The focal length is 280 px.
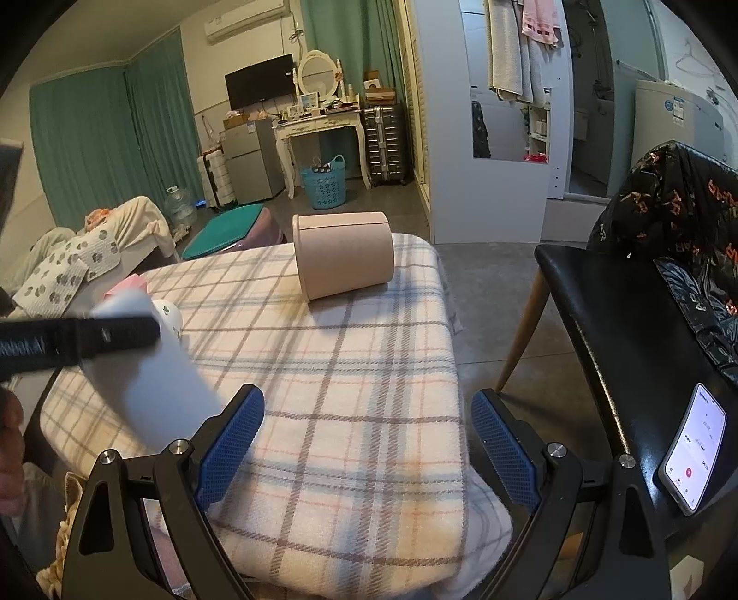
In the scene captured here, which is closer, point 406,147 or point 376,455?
point 376,455

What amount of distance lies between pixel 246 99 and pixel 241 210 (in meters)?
2.36

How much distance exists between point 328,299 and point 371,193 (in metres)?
2.12

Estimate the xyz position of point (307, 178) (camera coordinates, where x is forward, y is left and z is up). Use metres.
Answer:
(1.868, 0.444, 0.949)

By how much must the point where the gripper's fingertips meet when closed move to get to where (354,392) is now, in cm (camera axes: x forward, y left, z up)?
(7.2, 1.1, -2.3)

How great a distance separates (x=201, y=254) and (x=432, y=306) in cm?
55.9

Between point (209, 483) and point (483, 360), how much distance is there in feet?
2.96

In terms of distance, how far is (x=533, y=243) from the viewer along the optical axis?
1339 millimetres

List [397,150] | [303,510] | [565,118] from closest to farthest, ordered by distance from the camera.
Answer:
1. [303,510]
2. [565,118]
3. [397,150]

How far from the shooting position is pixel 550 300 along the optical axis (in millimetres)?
996

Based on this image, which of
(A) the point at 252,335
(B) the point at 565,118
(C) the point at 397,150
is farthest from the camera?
(C) the point at 397,150

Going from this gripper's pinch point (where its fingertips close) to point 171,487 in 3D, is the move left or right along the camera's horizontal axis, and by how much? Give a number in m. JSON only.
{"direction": "left", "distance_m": 0.053}

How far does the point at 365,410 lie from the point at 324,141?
269.4 cm

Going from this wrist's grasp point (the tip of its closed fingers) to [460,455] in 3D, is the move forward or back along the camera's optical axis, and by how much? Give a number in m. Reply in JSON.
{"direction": "forward", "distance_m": 0.024}

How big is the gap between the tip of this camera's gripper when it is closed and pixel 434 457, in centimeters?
7.1

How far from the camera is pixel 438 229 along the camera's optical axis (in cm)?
135.4

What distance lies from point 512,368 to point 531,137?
109.7cm

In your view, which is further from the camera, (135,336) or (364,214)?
(364,214)

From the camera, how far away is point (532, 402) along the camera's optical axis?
2.293 ft

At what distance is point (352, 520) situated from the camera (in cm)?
13.0

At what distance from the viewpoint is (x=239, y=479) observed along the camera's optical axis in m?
0.15

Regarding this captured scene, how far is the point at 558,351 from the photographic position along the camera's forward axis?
80.6 centimetres

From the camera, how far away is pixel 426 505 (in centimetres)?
13.2

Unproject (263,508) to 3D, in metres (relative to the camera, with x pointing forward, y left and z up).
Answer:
(0.137, 0.066, -0.123)

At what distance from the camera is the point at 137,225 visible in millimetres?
1207

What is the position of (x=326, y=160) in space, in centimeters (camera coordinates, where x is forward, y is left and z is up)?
(241.5, 40.0, 142.2)

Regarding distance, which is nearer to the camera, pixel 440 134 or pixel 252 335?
pixel 252 335
